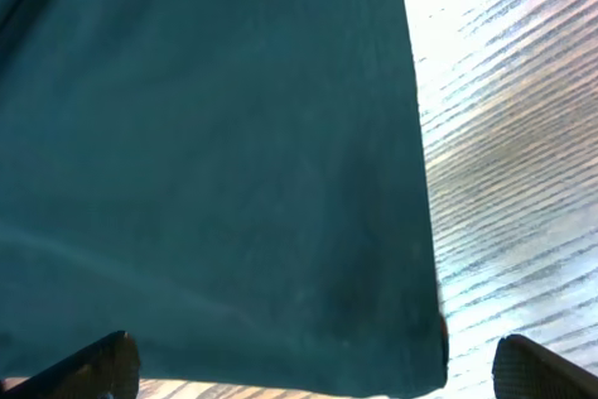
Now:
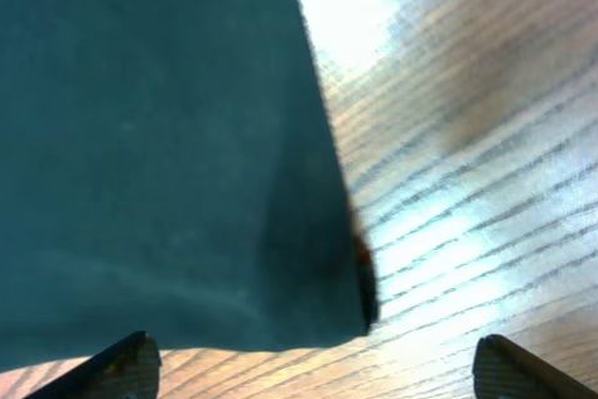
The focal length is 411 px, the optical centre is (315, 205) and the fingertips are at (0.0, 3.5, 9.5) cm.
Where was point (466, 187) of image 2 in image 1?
[512, 298]
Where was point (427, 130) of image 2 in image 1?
[486, 256]
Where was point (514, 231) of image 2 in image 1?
[548, 335]
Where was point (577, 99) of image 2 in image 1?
[592, 247]
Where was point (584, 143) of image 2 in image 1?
out of view
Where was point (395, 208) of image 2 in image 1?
[459, 308]
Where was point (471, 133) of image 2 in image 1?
[518, 261]
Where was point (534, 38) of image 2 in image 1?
[562, 207]
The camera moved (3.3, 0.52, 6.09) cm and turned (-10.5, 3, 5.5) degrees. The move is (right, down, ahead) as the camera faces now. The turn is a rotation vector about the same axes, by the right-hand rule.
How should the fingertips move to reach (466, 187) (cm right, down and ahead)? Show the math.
Match in image 1: (512, 298)
Lens distortion: small, but there's too little parallax to triangulate reliably
Depth ≈ 13.4 cm
Right of the camera = (x − centre x) × depth ÷ focal length = (466 − 315) × 13.4 ÷ 411 = 4.9 cm
Down from the camera = (y − centre y) × depth ÷ focal length = (187 − 205) × 13.4 ÷ 411 = -0.6 cm
From the fingertips = (right, down, depth) − fingertips = (4.9, -0.6, 13.4) − (0.0, 3.5, 9.5) = (4.9, -4.1, 3.9) cm
Would the fingertips close on that exact spot? no
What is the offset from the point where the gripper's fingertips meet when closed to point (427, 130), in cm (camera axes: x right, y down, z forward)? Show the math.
Match in image 1: (486, 256)
Lens distortion: small
Corrected for the turn = (486, 256) rotated by (10.5, -3, -5.5) degrees = (461, 165)
Parallax in y = 165 − 130 = 35 px
Pixels from centre = 165 − 205 = -40 px
Depth = (focal length × move down − pixels from centre × move ahead) ÷ parallax = (411 × 0.52 − (-40) × 6.09) ÷ 35 = (213.72 − (-243.6)) ÷ 35 = 457.32 ÷ 35 = 13.1 cm
Right of the camera = (x − centre x) × depth ÷ focal length = (427 − 315) × 13.1 ÷ 411 = 3.6 cm
Down from the camera = (y − centre y) × depth ÷ focal length = (130 − 205) × 13.1 ÷ 411 = -2.4 cm
From the fingertips = (right, down, depth) − fingertips = (3.6, -2.4, 13.1) − (0.0, 3.5, 9.5) = (3.6, -5.9, 3.6) cm
Would the fingertips close on that exact spot? no
